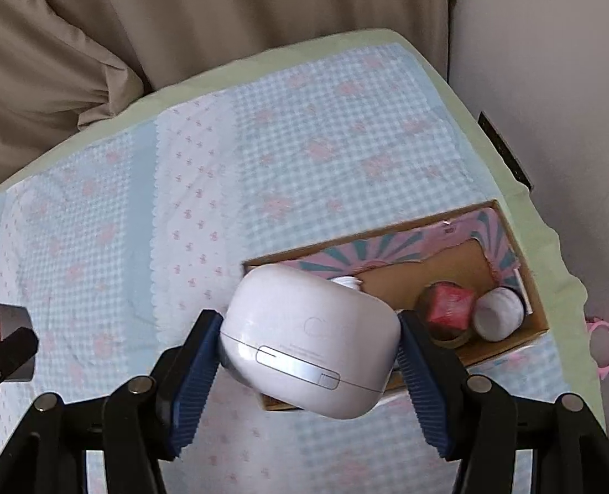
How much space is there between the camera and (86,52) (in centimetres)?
55.5

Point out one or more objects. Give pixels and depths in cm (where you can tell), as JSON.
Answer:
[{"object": "white jar", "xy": [499, 314], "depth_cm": 32.0}, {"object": "checked bedspread", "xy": [195, 196], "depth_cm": 56.3}, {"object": "cardboard box", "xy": [508, 224]}, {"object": "white earbud case", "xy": [308, 343], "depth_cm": 10.6}]

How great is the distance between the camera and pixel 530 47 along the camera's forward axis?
0.453 meters

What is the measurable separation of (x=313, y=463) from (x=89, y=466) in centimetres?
39.1

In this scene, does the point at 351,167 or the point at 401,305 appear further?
the point at 351,167

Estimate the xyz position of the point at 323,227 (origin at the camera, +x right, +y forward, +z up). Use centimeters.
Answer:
(2.8, 49.1, 2.8)

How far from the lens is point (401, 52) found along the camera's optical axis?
61.2 centimetres

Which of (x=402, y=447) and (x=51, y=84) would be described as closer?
(x=402, y=447)

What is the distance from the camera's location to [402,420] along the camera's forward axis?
1.189 ft

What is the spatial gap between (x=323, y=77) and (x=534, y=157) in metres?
0.484

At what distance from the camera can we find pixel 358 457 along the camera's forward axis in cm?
35.5

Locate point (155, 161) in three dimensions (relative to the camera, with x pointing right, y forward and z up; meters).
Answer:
(-0.300, 0.619, 0.169)

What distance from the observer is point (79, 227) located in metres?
0.599

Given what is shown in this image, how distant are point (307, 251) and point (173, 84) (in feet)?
2.071

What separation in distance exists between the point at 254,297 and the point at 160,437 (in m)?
0.064

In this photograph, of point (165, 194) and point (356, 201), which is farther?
point (165, 194)

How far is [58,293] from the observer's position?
1.792ft

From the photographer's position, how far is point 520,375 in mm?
352
